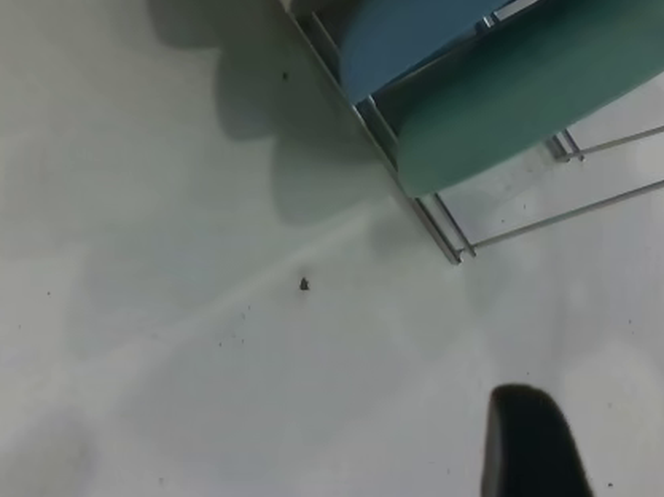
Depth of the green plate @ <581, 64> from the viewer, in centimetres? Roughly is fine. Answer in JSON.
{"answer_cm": 24}
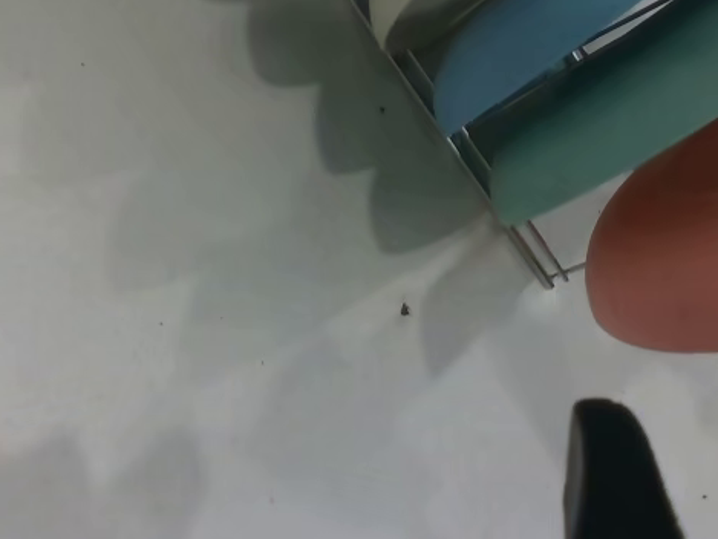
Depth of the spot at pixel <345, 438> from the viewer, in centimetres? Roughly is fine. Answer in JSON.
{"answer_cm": 31}
